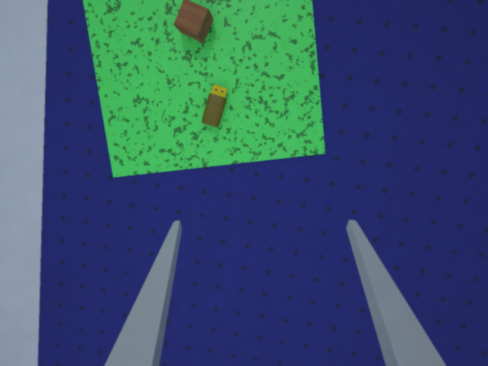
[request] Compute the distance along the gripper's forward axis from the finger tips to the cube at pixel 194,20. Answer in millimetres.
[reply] 200 mm
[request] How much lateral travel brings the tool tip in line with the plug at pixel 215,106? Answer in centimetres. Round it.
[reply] Left: 4 cm
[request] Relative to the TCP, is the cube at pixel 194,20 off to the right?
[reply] Nope
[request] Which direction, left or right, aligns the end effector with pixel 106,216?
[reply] Left
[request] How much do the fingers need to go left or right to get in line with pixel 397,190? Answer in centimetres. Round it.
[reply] Right: 14 cm
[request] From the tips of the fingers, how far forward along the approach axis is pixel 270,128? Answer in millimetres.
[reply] 162 mm
